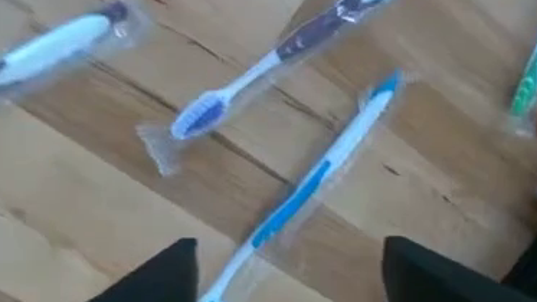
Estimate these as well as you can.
Input: What is the separation between the fingertips and the blue toothbrush located at <295, 204>? Report lengths in mm.
Output: roughly 146 mm
